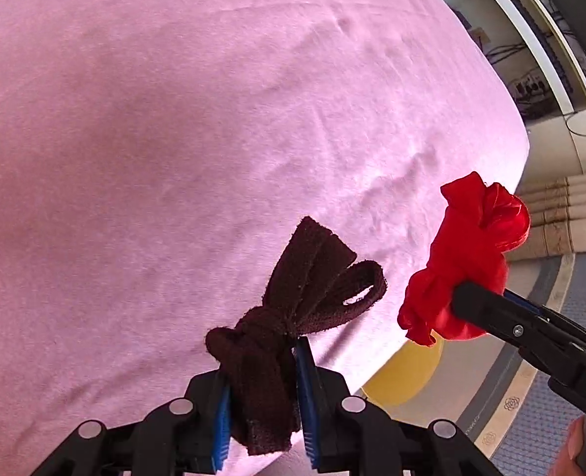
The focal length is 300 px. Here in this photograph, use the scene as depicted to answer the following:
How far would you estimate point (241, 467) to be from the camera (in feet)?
0.600

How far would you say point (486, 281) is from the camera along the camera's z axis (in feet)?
0.380

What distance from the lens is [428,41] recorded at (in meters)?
0.355

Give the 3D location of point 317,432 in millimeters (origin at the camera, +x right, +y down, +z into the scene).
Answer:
(7, 46, 62)

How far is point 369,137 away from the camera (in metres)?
0.274

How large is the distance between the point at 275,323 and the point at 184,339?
4.46 inches

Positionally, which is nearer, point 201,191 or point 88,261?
point 88,261

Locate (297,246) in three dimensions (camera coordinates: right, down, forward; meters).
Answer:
(0.002, 0.003, 0.116)

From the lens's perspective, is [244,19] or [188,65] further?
[244,19]

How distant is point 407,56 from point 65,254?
42.4cm

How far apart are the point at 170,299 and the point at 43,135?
0.536 ft

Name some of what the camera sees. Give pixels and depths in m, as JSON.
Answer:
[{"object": "knotted dark brown rag", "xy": [265, 340], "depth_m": 0.094}, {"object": "pink bed", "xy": [118, 143], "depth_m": 0.184}]

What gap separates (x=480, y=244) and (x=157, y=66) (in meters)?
0.255

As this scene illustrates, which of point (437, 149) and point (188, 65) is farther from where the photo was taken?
point (437, 149)

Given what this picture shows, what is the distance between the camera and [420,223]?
0.281m

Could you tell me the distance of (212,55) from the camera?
222 mm

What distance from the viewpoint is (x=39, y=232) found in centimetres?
15.4

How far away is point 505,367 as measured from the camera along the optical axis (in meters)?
0.571
